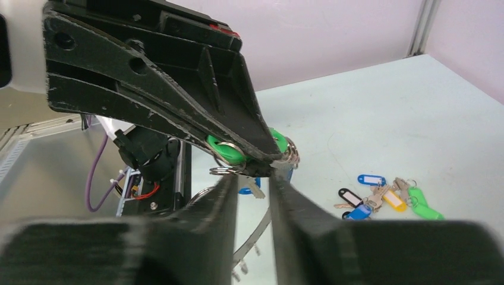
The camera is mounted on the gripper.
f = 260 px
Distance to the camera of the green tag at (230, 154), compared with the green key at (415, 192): closer.
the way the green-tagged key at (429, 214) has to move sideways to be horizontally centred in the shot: left.
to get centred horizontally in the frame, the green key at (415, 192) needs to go left.
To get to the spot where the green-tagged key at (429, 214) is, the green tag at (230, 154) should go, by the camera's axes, 29.8 centimeters right, 11.0 centimeters down and 28.8 centimeters forward.
